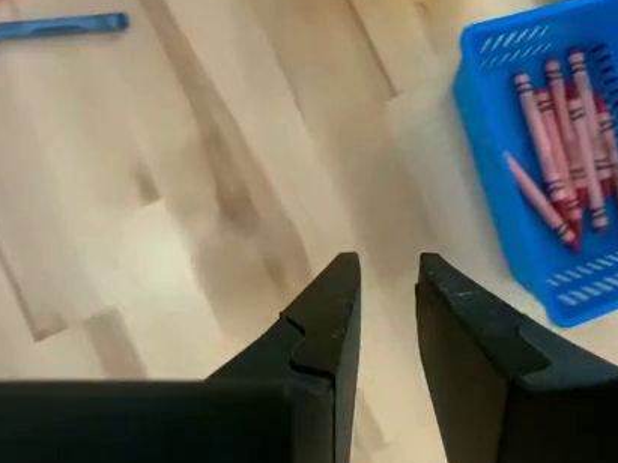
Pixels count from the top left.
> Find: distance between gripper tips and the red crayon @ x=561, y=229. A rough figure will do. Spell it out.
Twenty-one centimetres
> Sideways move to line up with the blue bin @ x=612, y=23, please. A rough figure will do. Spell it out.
Right by fourteen centimetres
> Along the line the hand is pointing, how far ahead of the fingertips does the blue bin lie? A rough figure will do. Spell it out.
Nineteen centimetres
